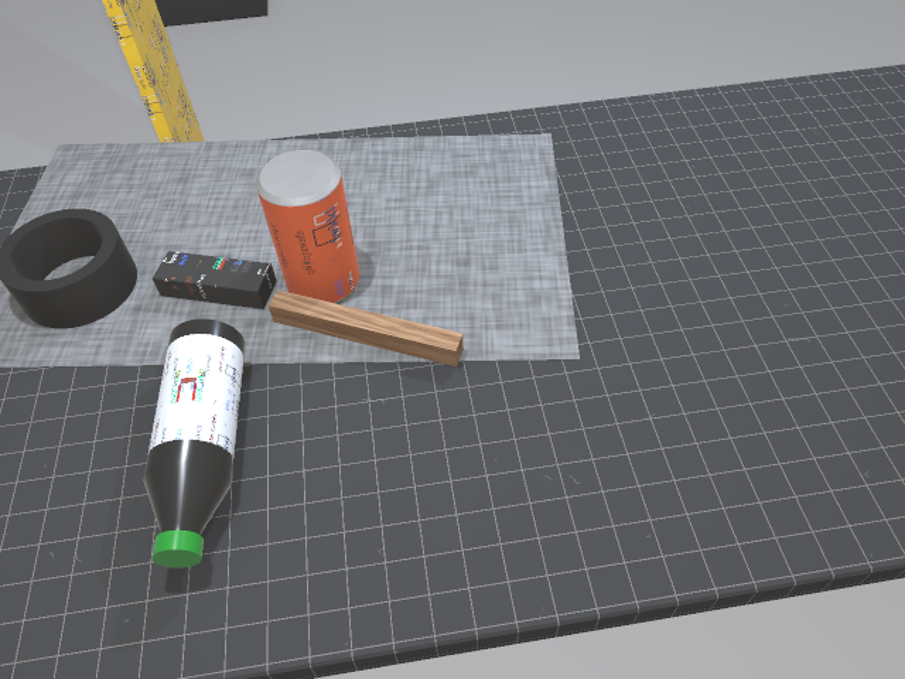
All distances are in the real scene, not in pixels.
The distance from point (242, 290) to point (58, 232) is 18.8cm.
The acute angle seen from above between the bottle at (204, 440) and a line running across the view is 85 deg.
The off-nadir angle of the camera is 38 deg.
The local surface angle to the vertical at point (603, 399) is 90 deg.
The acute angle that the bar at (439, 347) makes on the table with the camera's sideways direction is 18 deg.
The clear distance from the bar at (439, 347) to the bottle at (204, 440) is 4.3cm.
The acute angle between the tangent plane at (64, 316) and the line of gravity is 0 deg.
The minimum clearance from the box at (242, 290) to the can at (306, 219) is 0.9cm.
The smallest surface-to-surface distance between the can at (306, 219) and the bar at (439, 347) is 0.5cm.
